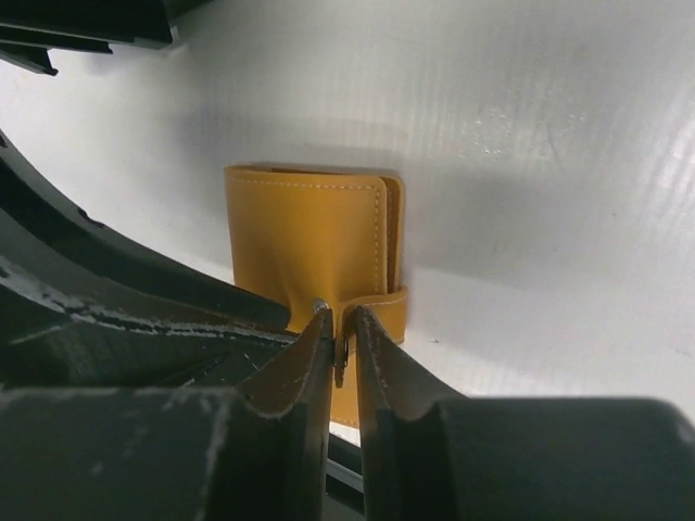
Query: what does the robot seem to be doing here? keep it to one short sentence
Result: it seems to be gripping the strap of a tan wallet, maybe to open or close it.
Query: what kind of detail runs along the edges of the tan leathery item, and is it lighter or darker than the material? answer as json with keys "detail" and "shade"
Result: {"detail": "stitching", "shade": "lighter"}
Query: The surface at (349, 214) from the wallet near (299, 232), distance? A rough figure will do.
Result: 2 centimeters.
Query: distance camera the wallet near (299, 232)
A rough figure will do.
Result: 17 centimeters.
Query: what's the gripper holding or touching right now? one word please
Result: wallet
